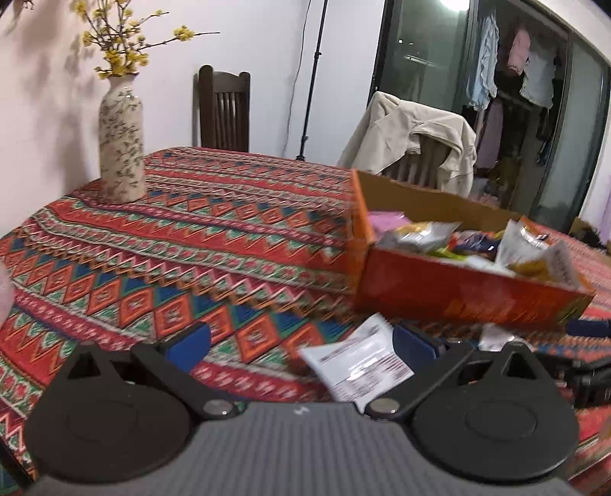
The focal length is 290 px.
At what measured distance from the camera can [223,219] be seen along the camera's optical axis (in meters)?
0.361

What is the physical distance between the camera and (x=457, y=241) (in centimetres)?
33.2

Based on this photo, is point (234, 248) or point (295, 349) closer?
point (295, 349)

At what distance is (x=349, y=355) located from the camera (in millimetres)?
190

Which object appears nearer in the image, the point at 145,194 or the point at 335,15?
the point at 145,194

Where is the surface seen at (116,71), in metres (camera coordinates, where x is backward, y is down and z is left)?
(-0.263, -0.245, 0.249)

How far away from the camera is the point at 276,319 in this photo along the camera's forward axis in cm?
23.0

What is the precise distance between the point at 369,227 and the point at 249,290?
0.119 m

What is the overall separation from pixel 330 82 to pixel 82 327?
1.838m

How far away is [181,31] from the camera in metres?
0.336

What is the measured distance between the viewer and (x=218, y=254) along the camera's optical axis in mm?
293

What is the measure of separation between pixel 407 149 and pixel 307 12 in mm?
1113

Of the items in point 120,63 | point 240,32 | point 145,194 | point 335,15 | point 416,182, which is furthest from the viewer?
point 335,15

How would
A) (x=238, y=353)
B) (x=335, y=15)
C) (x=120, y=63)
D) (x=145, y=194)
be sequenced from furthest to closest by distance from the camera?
(x=335, y=15) → (x=145, y=194) → (x=120, y=63) → (x=238, y=353)

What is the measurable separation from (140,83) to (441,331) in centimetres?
68.2

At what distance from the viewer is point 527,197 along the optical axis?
2.555m

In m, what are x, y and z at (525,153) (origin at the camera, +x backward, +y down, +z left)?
(-2.845, -1.377, -3.062)

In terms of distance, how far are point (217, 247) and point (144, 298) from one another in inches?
4.20

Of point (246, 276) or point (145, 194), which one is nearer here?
point (246, 276)

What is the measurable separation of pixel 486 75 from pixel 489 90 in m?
0.146

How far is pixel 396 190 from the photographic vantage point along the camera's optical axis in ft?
1.340

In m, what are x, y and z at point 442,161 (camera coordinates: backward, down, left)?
(-1.103, -0.408, -0.619)

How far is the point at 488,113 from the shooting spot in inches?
96.48
